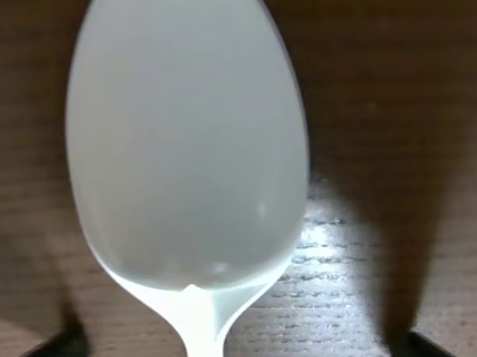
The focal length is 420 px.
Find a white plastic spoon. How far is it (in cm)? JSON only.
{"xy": [189, 157], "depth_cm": 6.3}
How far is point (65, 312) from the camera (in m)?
0.089
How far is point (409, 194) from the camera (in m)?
0.072
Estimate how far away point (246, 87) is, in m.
0.058
